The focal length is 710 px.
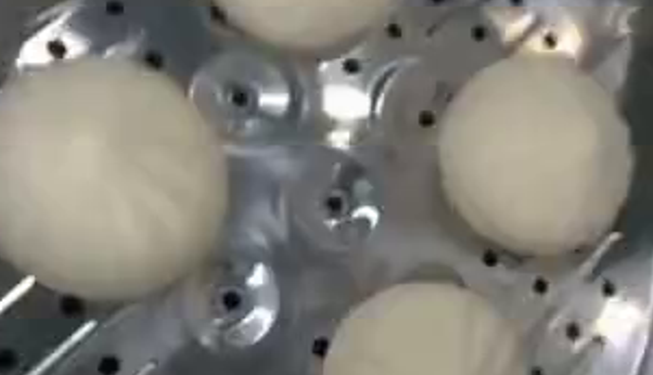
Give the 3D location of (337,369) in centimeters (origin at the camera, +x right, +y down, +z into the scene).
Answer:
(0.4, 5.9, 22.7)

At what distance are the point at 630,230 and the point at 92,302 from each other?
0.202 metres

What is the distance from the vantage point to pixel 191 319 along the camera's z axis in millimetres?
245

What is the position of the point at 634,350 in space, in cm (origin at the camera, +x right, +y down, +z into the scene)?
(12.3, 6.5, 26.6)

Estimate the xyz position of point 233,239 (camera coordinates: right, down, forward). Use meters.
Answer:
(-0.032, 0.018, 0.253)

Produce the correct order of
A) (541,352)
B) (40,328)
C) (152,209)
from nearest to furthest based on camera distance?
(152,209)
(40,328)
(541,352)

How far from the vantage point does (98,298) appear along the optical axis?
219 mm

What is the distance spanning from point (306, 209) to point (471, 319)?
0.073m

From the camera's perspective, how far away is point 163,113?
0.218m

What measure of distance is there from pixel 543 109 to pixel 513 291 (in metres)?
0.073

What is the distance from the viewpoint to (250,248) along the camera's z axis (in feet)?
0.831

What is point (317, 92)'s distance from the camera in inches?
10.62

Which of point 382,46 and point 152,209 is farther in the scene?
point 382,46

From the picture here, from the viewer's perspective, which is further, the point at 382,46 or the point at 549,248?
the point at 382,46

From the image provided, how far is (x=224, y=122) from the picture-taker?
0.261 m

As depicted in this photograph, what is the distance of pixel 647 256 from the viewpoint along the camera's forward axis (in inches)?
10.57

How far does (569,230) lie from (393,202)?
0.215 ft

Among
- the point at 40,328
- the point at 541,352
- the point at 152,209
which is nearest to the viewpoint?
the point at 152,209

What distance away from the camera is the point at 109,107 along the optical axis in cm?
21.1

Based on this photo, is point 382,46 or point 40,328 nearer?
point 40,328

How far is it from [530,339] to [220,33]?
16.3 centimetres

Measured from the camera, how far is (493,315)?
0.745 ft

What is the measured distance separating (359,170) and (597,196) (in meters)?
0.087
